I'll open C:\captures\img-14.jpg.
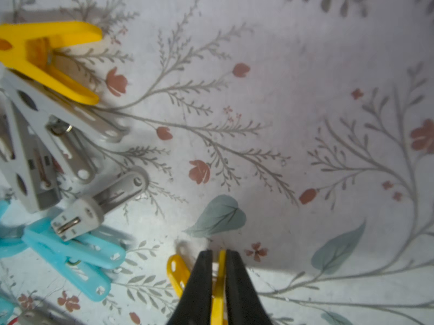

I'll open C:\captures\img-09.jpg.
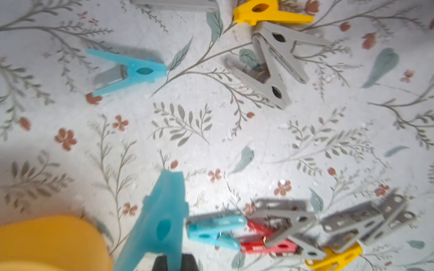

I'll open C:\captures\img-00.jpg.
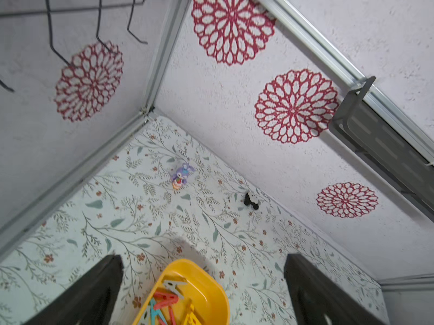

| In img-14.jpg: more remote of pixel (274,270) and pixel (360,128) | pixel (274,270) |
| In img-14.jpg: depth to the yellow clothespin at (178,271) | 10.2cm |
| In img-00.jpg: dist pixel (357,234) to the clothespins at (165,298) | 72.8cm |
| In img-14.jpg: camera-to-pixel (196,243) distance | 10.1cm |
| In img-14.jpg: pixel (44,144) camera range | 9.4cm |
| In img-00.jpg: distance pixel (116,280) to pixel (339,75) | 51.1cm |
